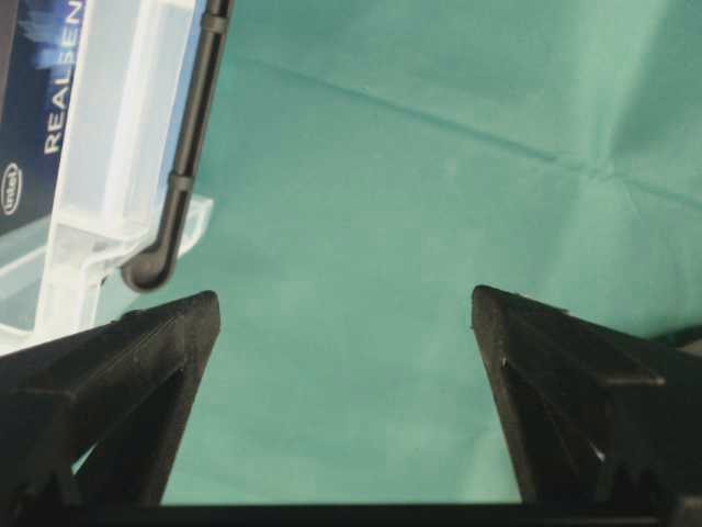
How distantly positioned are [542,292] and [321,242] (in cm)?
12.0

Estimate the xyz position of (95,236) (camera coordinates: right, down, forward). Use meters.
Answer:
(-0.076, -0.011, 0.215)

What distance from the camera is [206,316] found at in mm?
159

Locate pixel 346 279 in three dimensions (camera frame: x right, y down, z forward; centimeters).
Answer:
(0.0, 0.3, 38.7)

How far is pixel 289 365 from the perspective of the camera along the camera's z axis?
0.405 m

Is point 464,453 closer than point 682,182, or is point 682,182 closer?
point 682,182

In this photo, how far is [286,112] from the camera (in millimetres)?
365

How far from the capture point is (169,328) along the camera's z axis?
0.131 metres

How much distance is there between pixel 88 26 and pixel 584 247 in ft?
0.867

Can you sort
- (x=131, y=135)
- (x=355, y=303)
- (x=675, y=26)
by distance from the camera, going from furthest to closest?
(x=355, y=303) → (x=675, y=26) → (x=131, y=135)

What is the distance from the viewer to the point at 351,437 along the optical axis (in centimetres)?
41.4

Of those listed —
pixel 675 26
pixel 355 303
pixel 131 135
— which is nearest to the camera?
pixel 131 135

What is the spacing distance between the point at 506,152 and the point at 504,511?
30.0 centimetres

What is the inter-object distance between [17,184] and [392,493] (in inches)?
10.53

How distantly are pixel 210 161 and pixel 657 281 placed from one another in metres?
0.241

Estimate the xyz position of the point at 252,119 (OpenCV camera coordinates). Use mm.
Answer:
(-49, -79, 368)

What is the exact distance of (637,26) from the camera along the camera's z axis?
336mm

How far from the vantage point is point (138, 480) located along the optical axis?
120mm

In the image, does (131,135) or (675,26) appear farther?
(675,26)

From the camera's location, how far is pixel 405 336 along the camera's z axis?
393mm

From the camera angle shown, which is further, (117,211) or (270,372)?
(270,372)

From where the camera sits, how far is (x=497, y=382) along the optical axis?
145mm

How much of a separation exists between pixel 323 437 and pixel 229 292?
101mm
